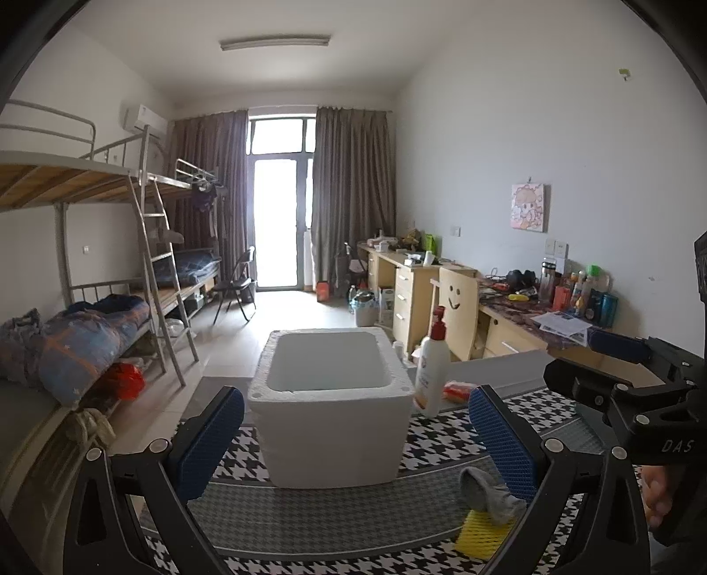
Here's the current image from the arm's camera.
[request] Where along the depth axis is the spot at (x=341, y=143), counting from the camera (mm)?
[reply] Looks like 3327 millimetres.
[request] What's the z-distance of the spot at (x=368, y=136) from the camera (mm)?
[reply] Around 3359 millimetres.
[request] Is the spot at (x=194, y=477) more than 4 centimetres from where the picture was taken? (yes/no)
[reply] yes
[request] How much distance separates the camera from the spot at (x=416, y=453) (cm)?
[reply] The camera is 37.1 centimetres from the spot at (x=416, y=453).
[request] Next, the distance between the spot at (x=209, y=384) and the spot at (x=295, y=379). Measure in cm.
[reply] Around 24.8 centimetres.
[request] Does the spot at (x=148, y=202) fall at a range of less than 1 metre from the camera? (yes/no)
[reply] no
